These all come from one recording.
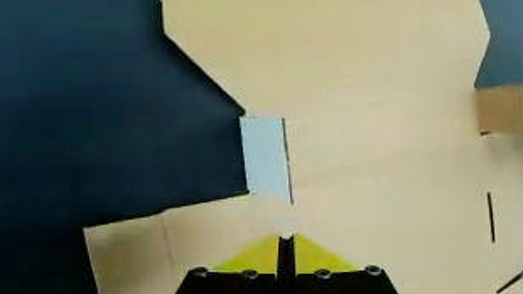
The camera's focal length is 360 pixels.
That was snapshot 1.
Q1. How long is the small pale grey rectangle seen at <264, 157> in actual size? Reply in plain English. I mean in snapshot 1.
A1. The longest side of the small pale grey rectangle seen at <264, 157> is approximately 0.037m.

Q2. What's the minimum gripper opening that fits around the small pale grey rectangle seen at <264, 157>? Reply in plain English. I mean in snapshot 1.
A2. A gripper closing on the small pale grey rectangle seen at <264, 157> needs an opening of about 0.021m.

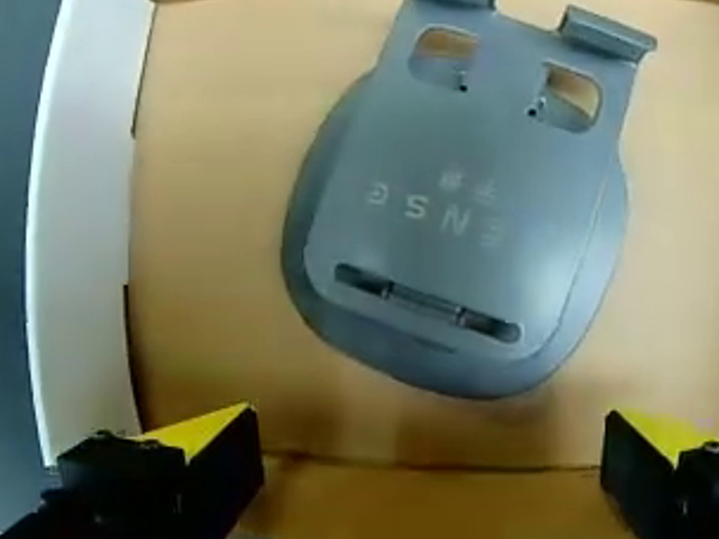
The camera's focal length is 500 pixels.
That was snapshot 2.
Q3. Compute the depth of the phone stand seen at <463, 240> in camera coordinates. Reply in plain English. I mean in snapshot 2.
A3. Seen from the camera, the phone stand seen at <463, 240> lies at a depth of 0.104m.

